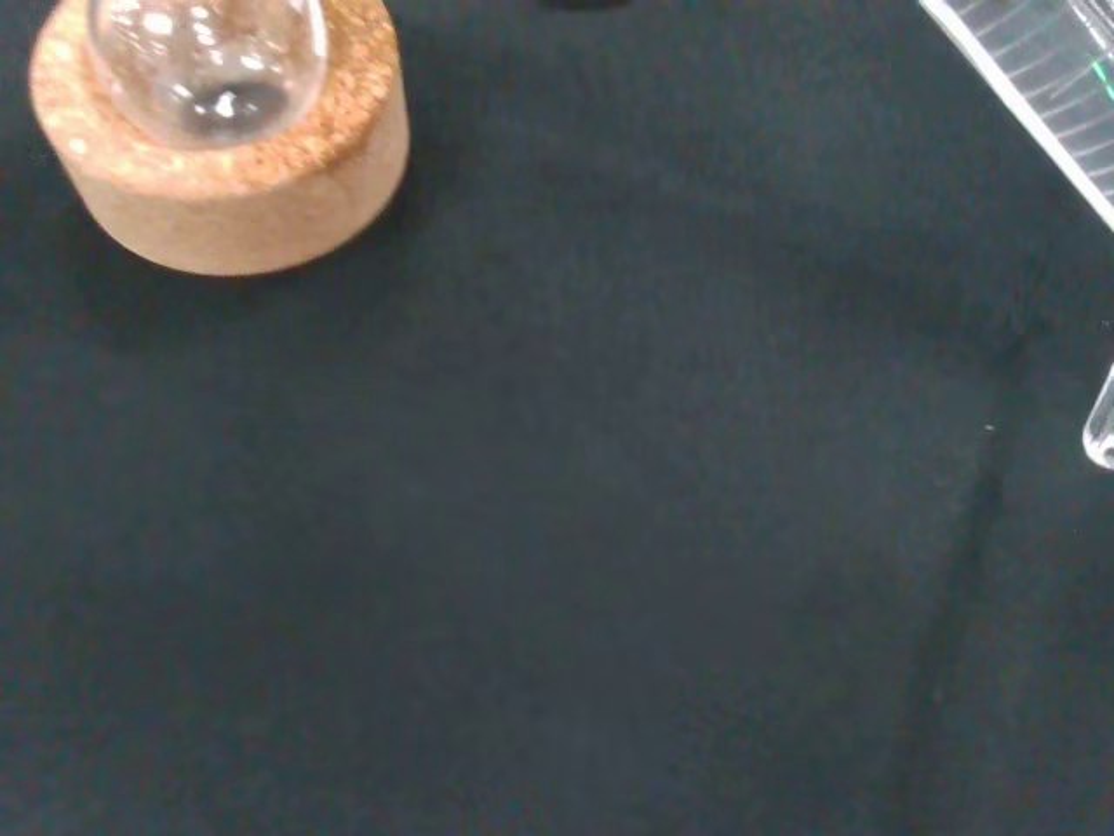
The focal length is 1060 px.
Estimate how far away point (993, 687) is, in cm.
21.3
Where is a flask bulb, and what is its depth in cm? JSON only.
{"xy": [209, 60], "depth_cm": 22.9}
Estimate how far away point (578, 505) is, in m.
0.225
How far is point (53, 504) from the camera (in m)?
0.218
